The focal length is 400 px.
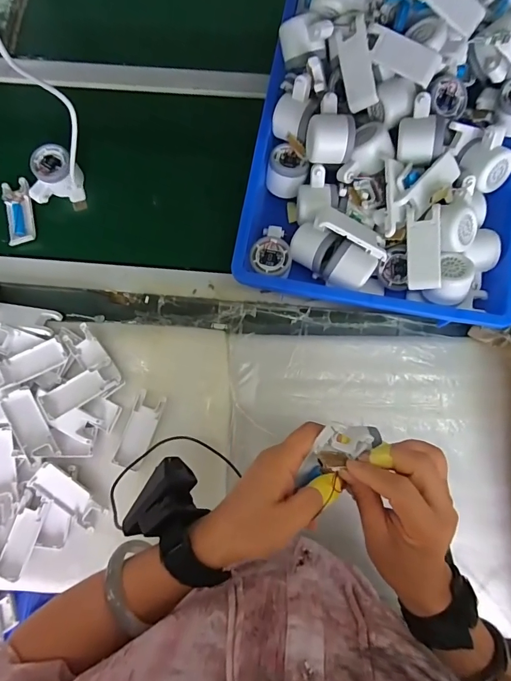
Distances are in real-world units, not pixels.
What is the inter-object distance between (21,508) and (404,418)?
521mm

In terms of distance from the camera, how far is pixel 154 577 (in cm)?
31.2

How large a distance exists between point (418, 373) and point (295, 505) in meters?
0.332

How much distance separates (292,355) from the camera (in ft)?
1.849

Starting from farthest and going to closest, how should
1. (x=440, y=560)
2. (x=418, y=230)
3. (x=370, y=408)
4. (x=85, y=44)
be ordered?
(x=85, y=44), (x=370, y=408), (x=418, y=230), (x=440, y=560)

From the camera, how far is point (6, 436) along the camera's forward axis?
0.518 metres

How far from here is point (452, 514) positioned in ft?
0.962

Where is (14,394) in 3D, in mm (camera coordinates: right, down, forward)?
(-319, 72, 525)

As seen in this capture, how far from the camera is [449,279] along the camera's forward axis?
50.3cm

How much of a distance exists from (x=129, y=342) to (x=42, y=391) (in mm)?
131

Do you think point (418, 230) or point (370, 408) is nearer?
point (418, 230)

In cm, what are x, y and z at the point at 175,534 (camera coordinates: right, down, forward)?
(-6.2, 14.9, 30.4)

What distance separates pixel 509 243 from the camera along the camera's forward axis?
0.521 m

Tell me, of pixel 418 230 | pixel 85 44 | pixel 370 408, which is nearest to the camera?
pixel 418 230

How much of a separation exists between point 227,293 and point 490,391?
39.0 cm

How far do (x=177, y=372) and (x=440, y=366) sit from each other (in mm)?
362

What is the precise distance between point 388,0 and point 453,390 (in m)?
0.540

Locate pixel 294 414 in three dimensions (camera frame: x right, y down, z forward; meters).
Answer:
(0.054, 0.103, 0.552)

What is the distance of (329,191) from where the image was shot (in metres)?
0.546

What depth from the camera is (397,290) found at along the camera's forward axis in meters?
0.544

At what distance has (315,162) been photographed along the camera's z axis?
530 millimetres

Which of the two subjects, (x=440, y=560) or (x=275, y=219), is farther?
(x=275, y=219)
